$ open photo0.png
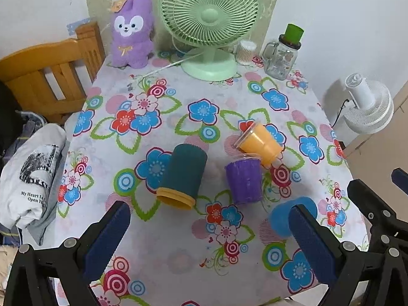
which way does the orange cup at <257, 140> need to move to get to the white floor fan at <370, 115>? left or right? Right.
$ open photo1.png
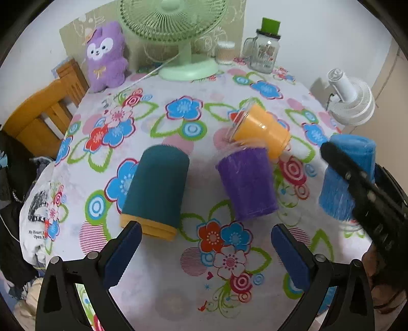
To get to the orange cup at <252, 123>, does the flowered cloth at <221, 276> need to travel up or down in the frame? Up.
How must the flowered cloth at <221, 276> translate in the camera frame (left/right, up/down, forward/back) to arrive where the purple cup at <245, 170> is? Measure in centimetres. Right by 2.2 cm, up by 12.9 cm and back by 0.6 cm.
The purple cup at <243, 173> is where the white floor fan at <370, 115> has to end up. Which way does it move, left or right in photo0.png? Left.
